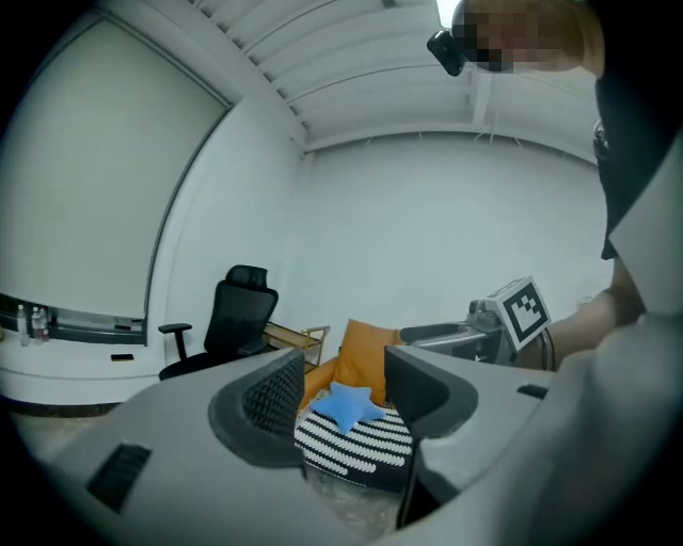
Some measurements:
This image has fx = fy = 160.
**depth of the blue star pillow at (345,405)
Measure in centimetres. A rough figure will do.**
Maybe 64 centimeters.

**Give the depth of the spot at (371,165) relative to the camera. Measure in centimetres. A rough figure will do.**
It's roughly 146 centimeters from the lens.

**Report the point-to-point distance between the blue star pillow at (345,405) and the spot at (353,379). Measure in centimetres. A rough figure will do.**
28 centimeters or so.

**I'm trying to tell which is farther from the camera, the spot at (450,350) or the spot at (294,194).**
That would be the spot at (294,194).

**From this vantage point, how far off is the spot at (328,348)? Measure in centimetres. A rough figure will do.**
About 125 centimeters from the camera.

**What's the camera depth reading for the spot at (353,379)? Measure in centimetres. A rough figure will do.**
The camera is 91 centimeters from the spot at (353,379).

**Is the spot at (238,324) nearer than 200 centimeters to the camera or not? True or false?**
True

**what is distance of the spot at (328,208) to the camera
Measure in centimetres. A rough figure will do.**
I'd estimate 153 centimeters.

